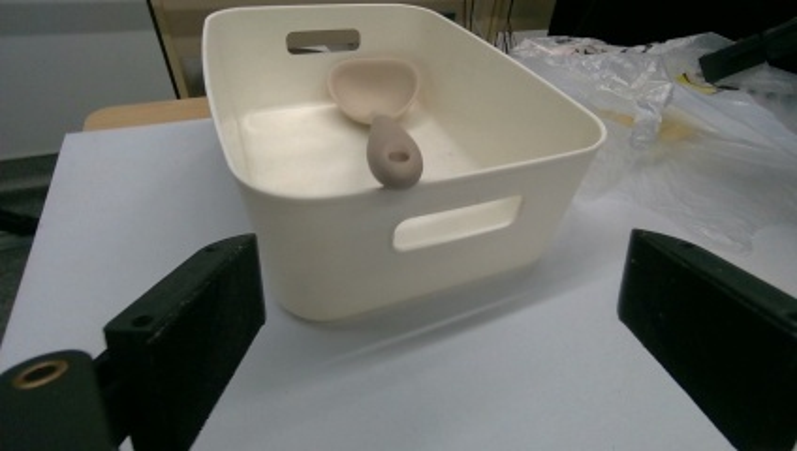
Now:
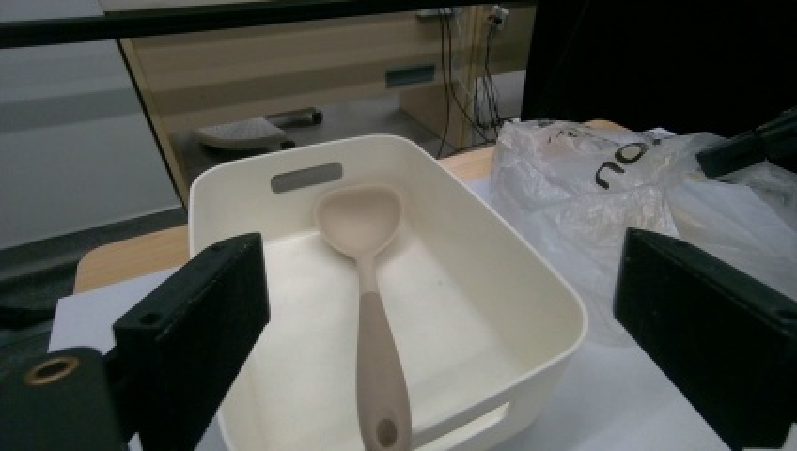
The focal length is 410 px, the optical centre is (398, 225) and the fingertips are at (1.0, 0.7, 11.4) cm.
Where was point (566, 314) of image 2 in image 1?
[582, 127]
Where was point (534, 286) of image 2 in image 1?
[550, 122]
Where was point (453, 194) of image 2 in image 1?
[473, 54]
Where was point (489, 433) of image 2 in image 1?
[496, 240]
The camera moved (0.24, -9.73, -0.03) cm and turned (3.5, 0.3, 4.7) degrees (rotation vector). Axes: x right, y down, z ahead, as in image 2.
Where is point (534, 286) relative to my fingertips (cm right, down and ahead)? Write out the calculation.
Match in image 1: (550, 122)
Lens distortion: small
Without the rotation = (550, 122) rotated by (-3.5, -0.3, -4.7) degrees = (538, 137)
Shift in y = 137 - 286 = -149 px
Pixels from centre = 137 - 225 = -88 px
Depth = (focal length * move down - pixels from centre * move ahead) / shift = (410 * (-9.73) - (-88) * (-0.03)) / (-149) = (-3989.3 - 2.64) / (-149) = -3991.94 / (-149) = 26.8 cm
Right of the camera = (x - centre x) * depth / focal length = (534 - 398) * 26.8 / 410 = 8.9 cm
Down from the camera = (y - centre y) * depth / focal length = (286 - 225) * 26.8 / 410 = 4.0 cm
From the fingertips = (right, down, depth) - fingertips = (8.9, 4.0, 26.8) - (1.0, 0.7, 11.4) = (7.9, 3.3, 15.4) cm
Between the fingers? no
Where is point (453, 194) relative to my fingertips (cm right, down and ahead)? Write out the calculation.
Match in image 1: (473, 54)
Lens distortion: small
Without the rotation = (473, 54) rotated by (-3.5, -0.3, -4.7) degrees = (456, 78)
Shift in y = 78 - 194 = -116 px
Pixels from centre = 78 - 225 = -147 px
Depth = (focal length * move down - pixels from centre * move ahead) / shift = (410 * (-9.73) - (-147) * (-0.03)) / (-116) = (-3989.3 - 4.41) / (-116) = -3993.71 / (-116) = 34.4 cm
Right of the camera = (x - centre x) * depth / focal length = (453 - 398) * 34.4 / 410 = 4.6 cm
Down from the camera = (y - centre y) * depth / focal length = (194 - 225) * 34.4 / 410 = -2.6 cm
From the fingertips = (right, down, depth) - fingertips = (4.6, -2.6, 34.4) - (1.0, 0.7, 11.4) = (3.6, -3.3, 23.0) cm
Between the fingers? no
